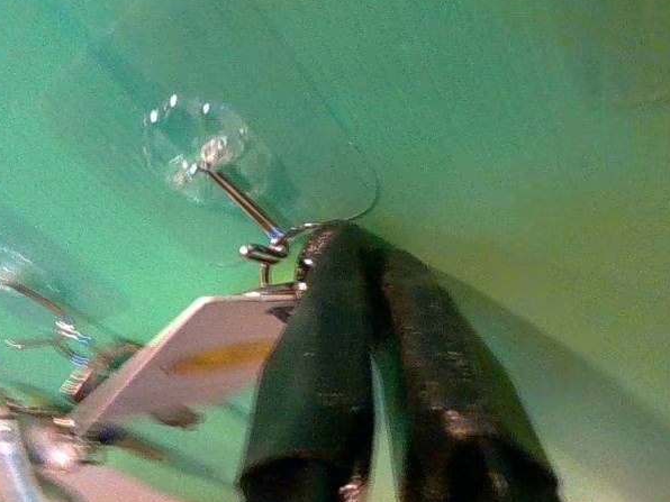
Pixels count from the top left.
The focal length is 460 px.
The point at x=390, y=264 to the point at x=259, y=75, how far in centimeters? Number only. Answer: 4.0
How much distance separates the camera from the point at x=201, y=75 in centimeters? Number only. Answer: 8.1
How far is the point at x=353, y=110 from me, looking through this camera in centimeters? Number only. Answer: 8.0
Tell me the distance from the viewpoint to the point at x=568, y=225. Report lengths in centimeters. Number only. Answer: 8.6
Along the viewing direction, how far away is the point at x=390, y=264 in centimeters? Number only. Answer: 8.1
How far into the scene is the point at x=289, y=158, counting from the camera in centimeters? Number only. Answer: 9.1
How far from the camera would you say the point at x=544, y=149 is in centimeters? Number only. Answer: 7.6
